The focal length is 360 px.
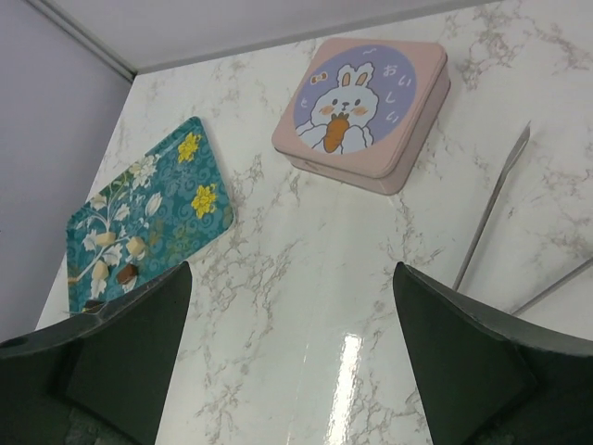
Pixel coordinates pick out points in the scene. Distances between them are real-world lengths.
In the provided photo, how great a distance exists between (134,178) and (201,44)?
31.4 centimetres

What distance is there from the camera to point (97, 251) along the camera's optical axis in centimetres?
69.0

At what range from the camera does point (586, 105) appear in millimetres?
384

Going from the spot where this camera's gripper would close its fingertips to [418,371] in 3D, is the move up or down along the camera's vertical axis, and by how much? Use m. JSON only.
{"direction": "down", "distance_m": 0.029}

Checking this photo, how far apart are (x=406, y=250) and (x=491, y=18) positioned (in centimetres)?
33.2

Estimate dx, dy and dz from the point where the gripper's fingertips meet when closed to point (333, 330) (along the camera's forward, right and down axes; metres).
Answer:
(0.282, 0.047, 0.107)

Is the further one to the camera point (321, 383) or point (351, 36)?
point (351, 36)

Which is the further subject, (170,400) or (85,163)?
(85,163)

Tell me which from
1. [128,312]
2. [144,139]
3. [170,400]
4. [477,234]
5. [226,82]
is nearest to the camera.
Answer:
[128,312]

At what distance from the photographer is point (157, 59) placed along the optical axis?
840mm

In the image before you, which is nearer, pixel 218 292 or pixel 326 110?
pixel 326 110

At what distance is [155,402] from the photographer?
0.112 metres

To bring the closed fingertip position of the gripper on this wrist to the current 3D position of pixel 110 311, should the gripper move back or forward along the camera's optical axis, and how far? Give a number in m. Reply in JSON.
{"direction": "back", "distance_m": 0.053}

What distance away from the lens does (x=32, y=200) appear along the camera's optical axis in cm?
74.2

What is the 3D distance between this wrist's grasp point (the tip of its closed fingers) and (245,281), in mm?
376

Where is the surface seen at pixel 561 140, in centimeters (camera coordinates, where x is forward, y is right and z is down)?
(38.4, 28.6, -8.9)

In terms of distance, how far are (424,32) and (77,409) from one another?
586 mm

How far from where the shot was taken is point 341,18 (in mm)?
609

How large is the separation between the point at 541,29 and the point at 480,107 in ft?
0.392

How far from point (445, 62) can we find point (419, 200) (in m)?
0.165

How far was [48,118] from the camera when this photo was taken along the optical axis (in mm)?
756

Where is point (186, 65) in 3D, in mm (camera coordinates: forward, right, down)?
(771, -232, -339)

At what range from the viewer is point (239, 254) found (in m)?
0.534

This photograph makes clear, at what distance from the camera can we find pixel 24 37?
0.709 metres

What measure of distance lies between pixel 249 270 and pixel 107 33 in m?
0.658

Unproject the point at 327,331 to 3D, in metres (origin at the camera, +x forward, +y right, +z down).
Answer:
(0.434, 0.039, 0.129)

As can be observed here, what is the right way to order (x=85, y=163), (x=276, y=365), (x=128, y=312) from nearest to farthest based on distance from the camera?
(x=128, y=312) → (x=276, y=365) → (x=85, y=163)
